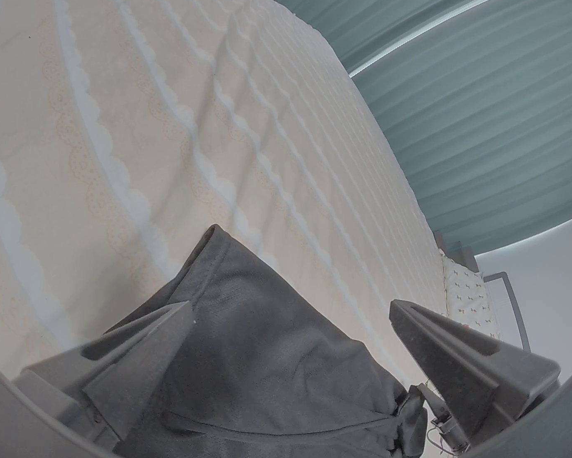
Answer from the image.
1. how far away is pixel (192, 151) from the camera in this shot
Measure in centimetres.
approx. 17.1 cm
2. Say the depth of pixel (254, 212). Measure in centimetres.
approx. 21.3 cm
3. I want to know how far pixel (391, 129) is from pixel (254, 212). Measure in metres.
approx. 1.522 m
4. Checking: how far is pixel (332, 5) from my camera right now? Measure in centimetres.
approx. 97.0 cm
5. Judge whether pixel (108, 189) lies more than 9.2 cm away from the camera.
yes
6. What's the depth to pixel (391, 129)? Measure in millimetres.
approx. 1327 mm
